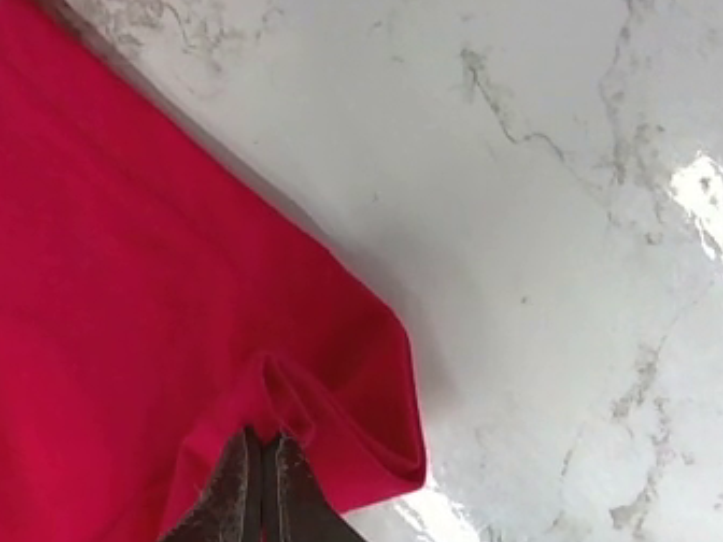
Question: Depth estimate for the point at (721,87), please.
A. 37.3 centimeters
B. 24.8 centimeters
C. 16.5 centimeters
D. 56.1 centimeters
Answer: C

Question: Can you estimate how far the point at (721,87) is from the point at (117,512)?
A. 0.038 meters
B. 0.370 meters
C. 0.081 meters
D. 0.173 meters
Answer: D

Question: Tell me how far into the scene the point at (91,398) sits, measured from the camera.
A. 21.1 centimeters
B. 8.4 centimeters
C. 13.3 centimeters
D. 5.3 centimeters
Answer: A

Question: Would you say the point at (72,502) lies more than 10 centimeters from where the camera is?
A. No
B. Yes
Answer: B

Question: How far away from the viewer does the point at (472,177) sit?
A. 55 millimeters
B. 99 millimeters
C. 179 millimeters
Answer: C

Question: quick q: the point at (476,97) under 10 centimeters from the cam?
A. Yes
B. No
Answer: B

